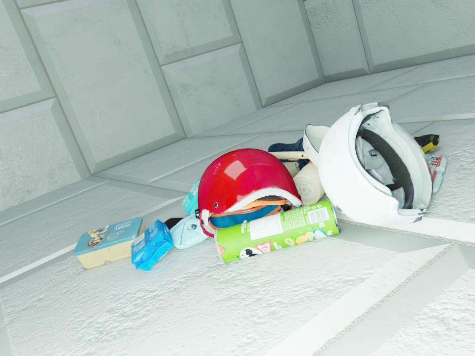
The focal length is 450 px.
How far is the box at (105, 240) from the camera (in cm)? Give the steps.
Edges: (73, 250), (145, 228)
Physical size ≈ 18.8 cm
Size in pixels = √((145 - 73)² + (250 - 228)²) = 75 px
Distance = focal length · physical size / size in pixels = 450 · 18.8 / 75 = 112.8 cm
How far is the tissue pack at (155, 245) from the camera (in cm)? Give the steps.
Edges: (133, 264), (169, 228)
Physical size ≈ 11.4 cm
Size in pixels = √((169 - 133)² + (264 - 228)²) = 51 px
Distance = focal length · physical size / size in pixels = 450 · 11.4 / 51 = 100.6 cm
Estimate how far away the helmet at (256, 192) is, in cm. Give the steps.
Edges: (197, 212), (292, 177)
Physical size ≈ 20.7 cm
Size in pixels = √((292 - 197)² + (212 - 177)²) = 101 px
Distance = focal length · physical size / size in pixels = 450 · 20.7 / 101 = 92.2 cm
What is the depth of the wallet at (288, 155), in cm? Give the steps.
Edges: (273, 155), (307, 155)
Physical size ≈ 8.6 cm
Size in pixels = 307 - 273 = 34 px
Distance = focal length · physical size / size in pixels = 450 · 8.6 / 34 = 113.8 cm
